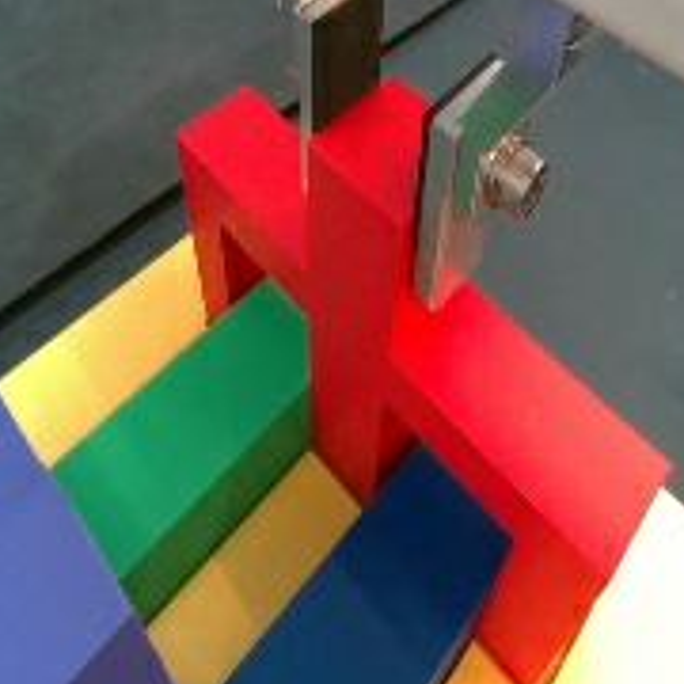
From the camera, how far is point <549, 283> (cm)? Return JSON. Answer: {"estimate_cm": 33.0}
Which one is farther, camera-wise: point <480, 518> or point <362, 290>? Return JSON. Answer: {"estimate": "point <480, 518>"}
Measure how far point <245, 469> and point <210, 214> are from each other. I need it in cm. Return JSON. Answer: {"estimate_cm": 6.3}
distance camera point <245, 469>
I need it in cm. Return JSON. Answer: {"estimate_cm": 18.6}
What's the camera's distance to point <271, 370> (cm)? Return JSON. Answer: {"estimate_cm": 19.5}
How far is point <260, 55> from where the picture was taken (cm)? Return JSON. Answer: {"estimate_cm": 38.2}
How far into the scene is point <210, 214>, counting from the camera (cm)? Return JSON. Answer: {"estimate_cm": 19.6}
